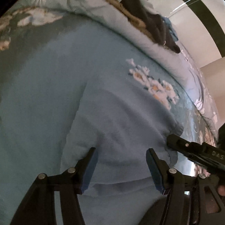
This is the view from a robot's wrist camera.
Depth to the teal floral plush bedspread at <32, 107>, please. It's roughly 12.5cm from the lens.
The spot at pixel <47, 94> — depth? 14.2cm.
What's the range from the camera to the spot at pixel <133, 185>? Close to 14.8cm.
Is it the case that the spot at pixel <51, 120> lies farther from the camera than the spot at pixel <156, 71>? No.
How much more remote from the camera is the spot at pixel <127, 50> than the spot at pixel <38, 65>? About 13.4cm.
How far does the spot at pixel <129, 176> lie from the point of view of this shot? Somewhere near 13.6cm.
